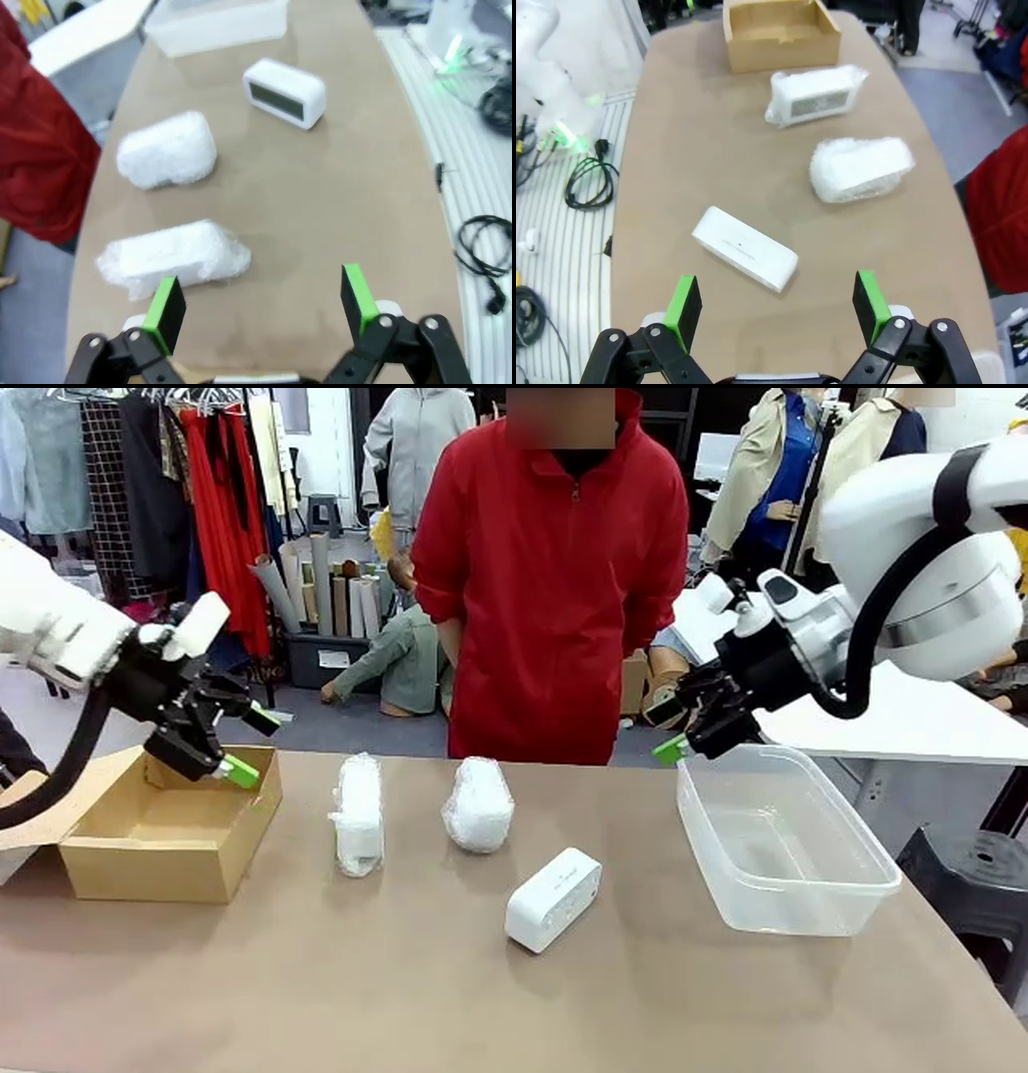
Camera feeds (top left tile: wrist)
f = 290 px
1. Say the depth of the bare white clock at (285, 93). Answer in cm. Answer in JSON.
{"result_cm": 41.5}
2. How long is the bare white clock at (285, 93) from one end to the other? Answer in cm. Answer in JSON.
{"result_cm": 14.2}
